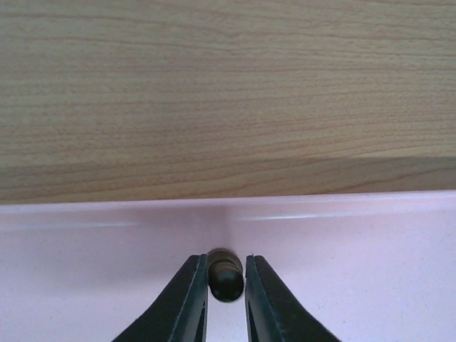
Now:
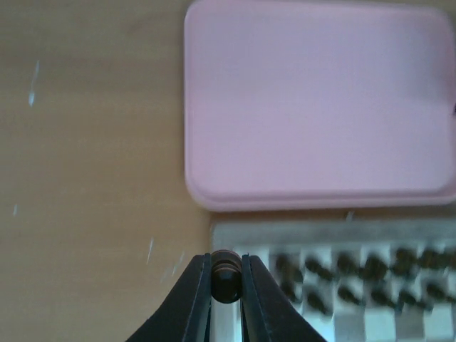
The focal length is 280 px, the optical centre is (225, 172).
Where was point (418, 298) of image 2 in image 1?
out of view
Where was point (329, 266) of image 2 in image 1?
out of view
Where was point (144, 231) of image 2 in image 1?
out of view
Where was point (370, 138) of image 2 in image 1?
out of view
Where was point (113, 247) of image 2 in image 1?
out of view
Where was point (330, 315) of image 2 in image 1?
out of view
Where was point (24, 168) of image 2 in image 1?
out of view
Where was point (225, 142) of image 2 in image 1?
out of view
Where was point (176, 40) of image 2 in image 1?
out of view
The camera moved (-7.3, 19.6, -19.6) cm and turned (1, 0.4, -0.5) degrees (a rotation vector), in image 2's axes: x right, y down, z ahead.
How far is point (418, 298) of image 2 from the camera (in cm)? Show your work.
In image 1: out of view, so can't triangulate
Depth by eye ≈ 26.9 cm
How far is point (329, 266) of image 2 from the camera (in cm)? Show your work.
In image 1: out of view, so can't triangulate
Depth by eye ≈ 26.2 cm
